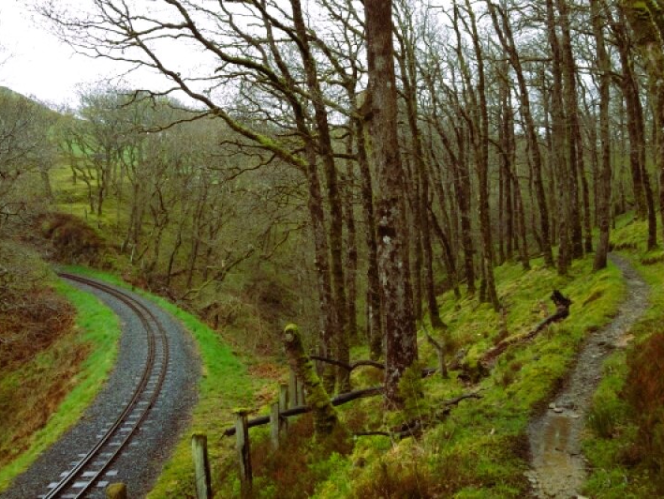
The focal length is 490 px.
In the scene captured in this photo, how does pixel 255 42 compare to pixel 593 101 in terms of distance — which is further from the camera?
pixel 593 101

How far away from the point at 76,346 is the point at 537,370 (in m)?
23.3

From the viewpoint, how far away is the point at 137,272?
40924mm

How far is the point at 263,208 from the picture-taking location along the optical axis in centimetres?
1727

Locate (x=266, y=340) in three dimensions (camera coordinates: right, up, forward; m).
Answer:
(-4.37, -6.02, 32.86)

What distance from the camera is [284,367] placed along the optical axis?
24.2 m

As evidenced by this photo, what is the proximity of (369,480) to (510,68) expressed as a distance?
25814 millimetres

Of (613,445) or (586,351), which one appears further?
(586,351)

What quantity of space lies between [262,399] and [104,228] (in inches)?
1341

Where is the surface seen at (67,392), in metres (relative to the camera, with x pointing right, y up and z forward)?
(-10.47, -5.66, 19.47)

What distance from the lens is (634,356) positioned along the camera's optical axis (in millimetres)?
7427

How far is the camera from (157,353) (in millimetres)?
22449

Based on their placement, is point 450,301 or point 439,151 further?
point 439,151

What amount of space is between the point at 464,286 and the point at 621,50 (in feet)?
55.4

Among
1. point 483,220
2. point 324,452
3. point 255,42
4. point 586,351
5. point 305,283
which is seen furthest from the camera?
point 305,283

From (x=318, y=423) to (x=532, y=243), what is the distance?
129ft

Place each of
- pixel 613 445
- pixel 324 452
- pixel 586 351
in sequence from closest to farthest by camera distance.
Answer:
pixel 613 445, pixel 324 452, pixel 586 351

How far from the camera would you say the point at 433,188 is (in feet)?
83.2

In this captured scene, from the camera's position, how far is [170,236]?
157 ft

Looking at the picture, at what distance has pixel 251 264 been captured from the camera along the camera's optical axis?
40089mm

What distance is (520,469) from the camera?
5503 mm

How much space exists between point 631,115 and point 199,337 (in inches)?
905

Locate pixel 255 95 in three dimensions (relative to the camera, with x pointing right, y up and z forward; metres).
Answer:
(-2.18, 4.37, 14.00)
